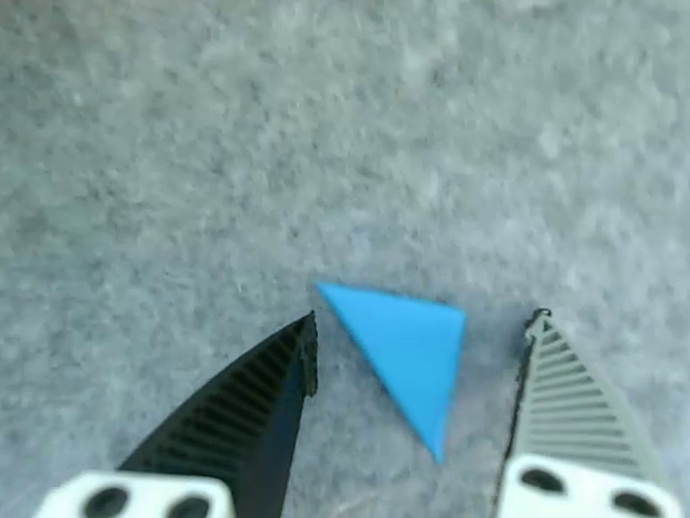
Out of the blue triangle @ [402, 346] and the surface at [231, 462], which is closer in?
The surface at [231, 462]
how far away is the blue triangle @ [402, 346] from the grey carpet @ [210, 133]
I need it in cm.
About 7.0 cm
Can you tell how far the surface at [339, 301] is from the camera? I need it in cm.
About 11.3 cm
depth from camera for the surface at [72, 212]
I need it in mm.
About 127 mm
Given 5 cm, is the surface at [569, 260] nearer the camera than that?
Nope
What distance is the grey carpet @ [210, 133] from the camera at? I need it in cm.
About 12.5 cm
